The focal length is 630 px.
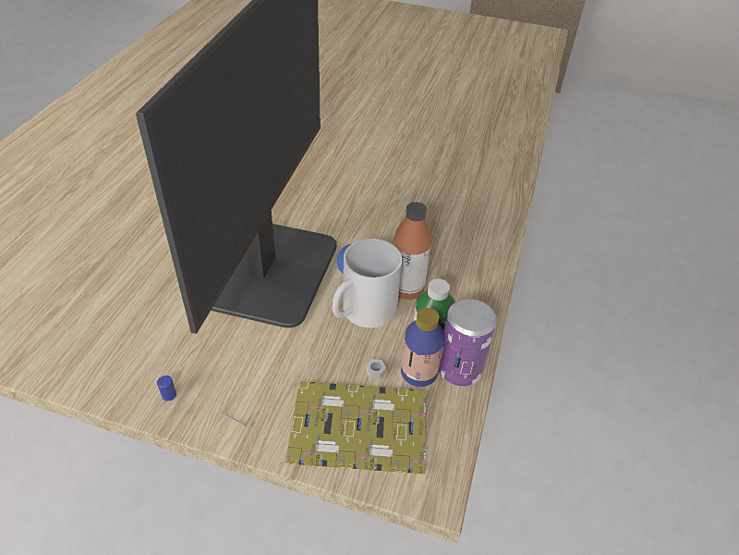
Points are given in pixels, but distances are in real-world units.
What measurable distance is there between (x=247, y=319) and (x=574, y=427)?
127.3 centimetres

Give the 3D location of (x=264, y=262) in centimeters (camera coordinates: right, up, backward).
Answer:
(-17.0, 2.5, -102.0)

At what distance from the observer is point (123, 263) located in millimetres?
1060

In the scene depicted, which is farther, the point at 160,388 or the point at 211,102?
the point at 160,388

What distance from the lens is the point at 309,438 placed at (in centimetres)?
82.8

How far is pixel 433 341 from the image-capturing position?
0.844 m

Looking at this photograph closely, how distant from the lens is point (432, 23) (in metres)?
1.789

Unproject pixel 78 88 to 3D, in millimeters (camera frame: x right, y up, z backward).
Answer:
(-676, 439, -1460)

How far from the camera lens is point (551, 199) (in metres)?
2.679

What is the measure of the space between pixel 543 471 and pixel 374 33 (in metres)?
1.312

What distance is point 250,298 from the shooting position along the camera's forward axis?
39.40 inches

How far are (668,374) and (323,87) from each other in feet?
4.701

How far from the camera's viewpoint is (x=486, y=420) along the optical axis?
189.5 centimetres

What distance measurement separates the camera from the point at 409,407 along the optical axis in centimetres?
86.8

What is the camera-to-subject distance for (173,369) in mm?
910

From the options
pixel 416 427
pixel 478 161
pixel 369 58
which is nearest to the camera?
pixel 416 427

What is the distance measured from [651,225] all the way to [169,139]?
2384mm

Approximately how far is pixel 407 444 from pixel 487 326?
188 millimetres

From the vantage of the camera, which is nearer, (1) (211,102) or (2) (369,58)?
(1) (211,102)

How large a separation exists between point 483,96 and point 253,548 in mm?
1262

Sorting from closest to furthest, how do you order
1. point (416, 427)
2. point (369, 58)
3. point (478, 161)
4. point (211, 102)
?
point (211, 102) < point (416, 427) < point (478, 161) < point (369, 58)

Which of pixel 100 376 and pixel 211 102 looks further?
pixel 100 376

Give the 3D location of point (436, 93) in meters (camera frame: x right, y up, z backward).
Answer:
(0.161, 0.440, -1.505)
